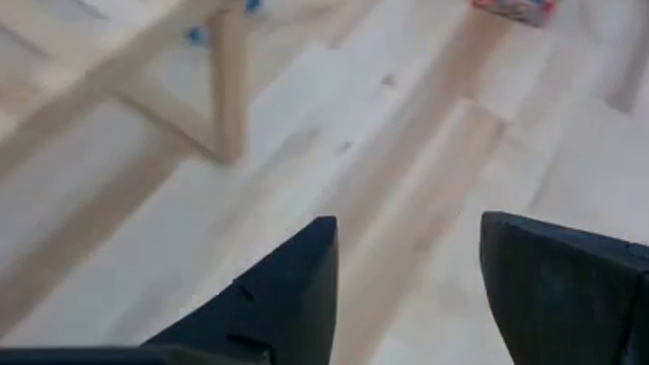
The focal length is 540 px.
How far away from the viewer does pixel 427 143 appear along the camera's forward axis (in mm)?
423

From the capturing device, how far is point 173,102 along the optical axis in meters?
0.400

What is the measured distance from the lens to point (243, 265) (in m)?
0.352

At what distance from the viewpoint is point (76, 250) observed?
0.342 metres

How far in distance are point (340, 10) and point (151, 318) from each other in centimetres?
30.6

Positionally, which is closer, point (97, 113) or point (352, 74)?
point (97, 113)

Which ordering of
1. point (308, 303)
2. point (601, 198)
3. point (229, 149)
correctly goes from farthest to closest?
point (601, 198)
point (229, 149)
point (308, 303)

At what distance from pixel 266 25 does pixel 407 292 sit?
25.4 centimetres

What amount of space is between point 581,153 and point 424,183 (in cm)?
14.9

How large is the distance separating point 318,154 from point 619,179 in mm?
251

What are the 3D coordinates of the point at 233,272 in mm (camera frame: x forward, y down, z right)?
(349, 56, -57)

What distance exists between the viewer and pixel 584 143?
44.9cm

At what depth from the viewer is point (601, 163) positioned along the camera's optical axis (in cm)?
44.0

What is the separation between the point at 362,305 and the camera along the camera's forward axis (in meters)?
0.349

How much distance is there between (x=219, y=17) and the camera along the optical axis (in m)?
0.264

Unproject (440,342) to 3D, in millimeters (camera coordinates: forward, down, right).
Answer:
(345, 100, 74)

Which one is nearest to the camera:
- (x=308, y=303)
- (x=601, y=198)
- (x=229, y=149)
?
(x=308, y=303)

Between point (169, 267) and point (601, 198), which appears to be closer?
point (169, 267)

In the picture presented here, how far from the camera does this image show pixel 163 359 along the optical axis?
0.037m

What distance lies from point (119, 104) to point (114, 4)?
0.192m

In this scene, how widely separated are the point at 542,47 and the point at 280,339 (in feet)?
1.679

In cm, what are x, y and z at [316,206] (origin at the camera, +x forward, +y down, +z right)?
(38.1, 1.6, -0.5)

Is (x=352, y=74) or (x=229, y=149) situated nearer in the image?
(x=229, y=149)
